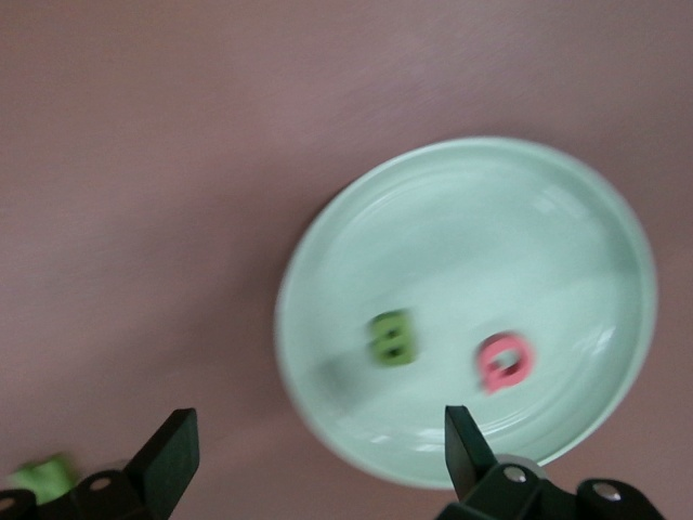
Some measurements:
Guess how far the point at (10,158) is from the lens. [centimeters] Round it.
Maybe 22 cm.
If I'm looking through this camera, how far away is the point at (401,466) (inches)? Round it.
Depth: 10 in.
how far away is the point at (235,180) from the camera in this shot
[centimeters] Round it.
It's 23 cm away.
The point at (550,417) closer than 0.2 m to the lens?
no
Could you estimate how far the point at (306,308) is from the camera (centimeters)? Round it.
23 cm or so.
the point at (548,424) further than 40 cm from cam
no
